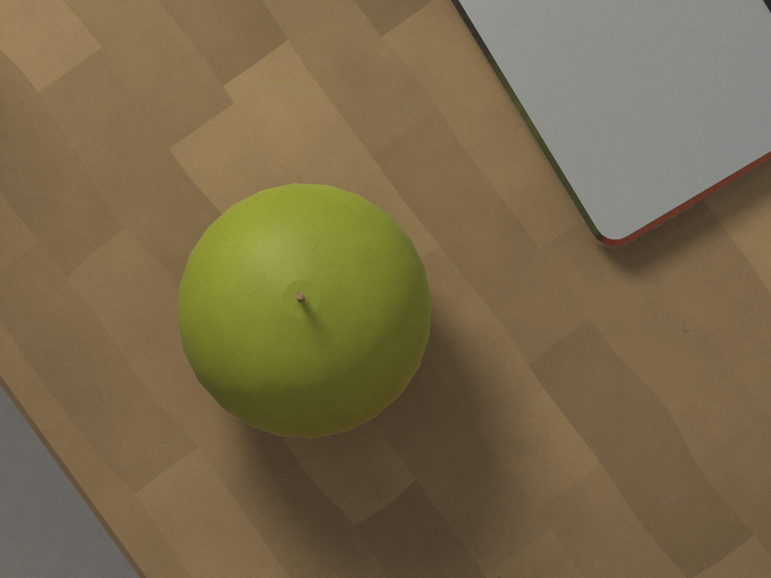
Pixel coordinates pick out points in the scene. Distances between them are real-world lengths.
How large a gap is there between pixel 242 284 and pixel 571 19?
15.8 cm

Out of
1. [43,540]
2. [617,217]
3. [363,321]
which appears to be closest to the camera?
[363,321]

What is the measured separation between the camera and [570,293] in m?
1.071

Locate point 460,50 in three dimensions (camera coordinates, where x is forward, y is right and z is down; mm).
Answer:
(1080, 26, -82)

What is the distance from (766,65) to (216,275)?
0.206 m

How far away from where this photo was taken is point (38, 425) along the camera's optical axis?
1067mm

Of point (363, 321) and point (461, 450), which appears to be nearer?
point (363, 321)

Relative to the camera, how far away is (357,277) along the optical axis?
99.8 cm

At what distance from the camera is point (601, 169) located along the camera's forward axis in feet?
3.488

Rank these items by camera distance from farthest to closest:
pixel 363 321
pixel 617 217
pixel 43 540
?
pixel 43 540 > pixel 617 217 > pixel 363 321

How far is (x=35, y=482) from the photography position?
200.6cm

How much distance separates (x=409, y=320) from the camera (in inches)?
39.71

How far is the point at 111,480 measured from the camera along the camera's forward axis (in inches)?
41.92

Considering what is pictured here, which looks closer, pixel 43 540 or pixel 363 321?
pixel 363 321

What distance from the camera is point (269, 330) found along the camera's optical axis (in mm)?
994

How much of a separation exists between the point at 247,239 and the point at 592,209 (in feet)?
0.422

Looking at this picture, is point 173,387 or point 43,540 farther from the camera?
point 43,540

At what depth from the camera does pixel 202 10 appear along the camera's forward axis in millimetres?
1082

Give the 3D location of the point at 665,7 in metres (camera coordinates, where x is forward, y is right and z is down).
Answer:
(1.069, 0.095, -0.096)

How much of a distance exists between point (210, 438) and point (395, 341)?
0.308ft

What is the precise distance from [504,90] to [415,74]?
3.2 cm

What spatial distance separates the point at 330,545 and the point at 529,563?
0.068 m

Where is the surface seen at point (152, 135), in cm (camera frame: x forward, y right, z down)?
(107.7, -8.0, -5.3)
